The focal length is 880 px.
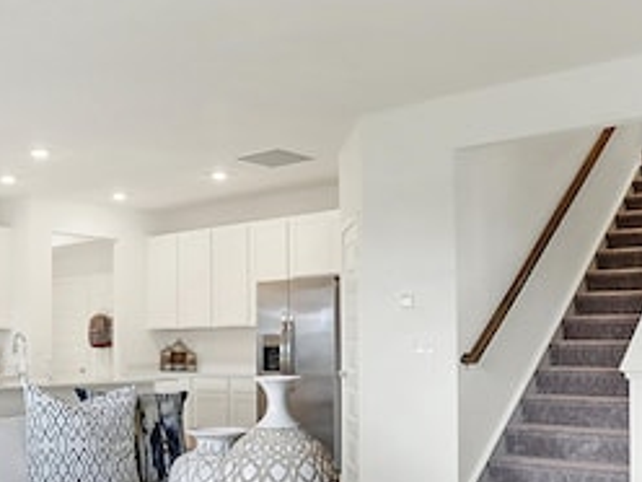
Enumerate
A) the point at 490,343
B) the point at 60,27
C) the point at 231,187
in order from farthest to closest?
the point at 231,187, the point at 490,343, the point at 60,27

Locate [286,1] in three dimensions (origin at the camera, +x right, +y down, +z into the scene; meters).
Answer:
(-0.15, -0.95, 3.68)

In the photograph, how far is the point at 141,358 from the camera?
853 centimetres

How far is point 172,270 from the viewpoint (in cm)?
837

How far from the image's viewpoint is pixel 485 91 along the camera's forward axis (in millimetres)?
5014

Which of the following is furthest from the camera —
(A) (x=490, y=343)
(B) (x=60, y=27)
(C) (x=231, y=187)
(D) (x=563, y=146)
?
(C) (x=231, y=187)

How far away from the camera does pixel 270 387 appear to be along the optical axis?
2094 millimetres

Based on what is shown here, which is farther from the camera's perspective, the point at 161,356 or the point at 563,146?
the point at 161,356

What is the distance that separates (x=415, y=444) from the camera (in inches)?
203

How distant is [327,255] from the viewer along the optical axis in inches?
283

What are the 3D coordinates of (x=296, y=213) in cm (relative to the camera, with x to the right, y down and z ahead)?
(-24, -23, 805)

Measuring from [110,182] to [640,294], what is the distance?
422 centimetres

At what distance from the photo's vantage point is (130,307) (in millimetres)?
8510

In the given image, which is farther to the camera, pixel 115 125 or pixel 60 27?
pixel 115 125

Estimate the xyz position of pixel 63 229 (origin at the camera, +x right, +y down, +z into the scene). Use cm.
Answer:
(-241, -10, 808)

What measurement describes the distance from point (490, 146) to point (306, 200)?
10.0 ft

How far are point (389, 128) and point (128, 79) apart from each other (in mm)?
1641

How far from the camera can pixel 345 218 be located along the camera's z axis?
6.26 meters

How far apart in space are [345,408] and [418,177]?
1958 millimetres

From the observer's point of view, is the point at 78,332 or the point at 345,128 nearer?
the point at 345,128

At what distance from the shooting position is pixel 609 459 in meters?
5.24

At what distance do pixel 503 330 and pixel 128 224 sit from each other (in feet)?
14.4

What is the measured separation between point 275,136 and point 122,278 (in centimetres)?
323
